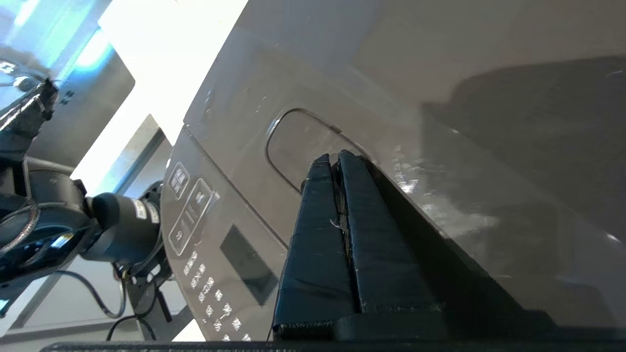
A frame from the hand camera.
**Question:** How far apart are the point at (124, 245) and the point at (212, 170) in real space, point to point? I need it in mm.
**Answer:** Close to 279 mm.

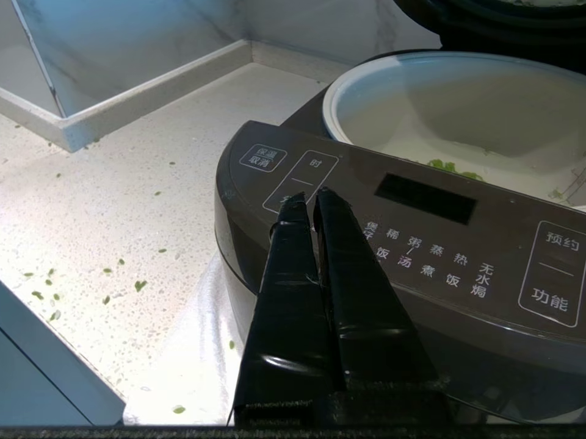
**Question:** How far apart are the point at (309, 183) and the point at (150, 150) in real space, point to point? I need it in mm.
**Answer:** Close to 436 mm.

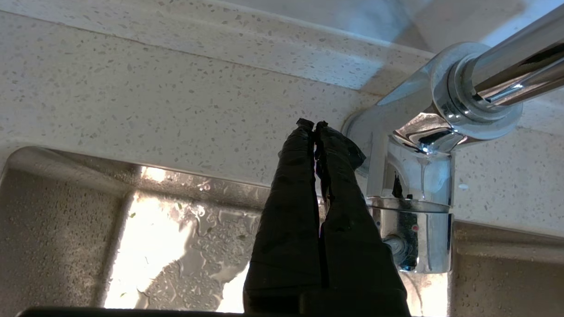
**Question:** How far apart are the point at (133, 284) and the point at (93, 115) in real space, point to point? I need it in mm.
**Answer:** Close to 265 mm.

